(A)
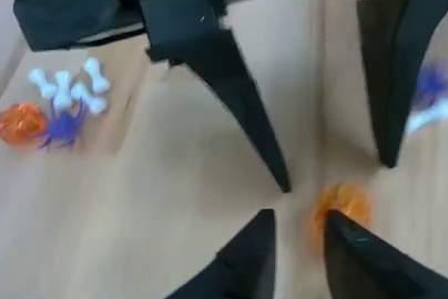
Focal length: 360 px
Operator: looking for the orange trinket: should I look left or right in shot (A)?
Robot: left
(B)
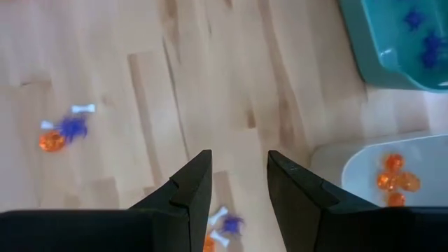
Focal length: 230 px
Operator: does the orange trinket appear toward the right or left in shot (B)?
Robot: left
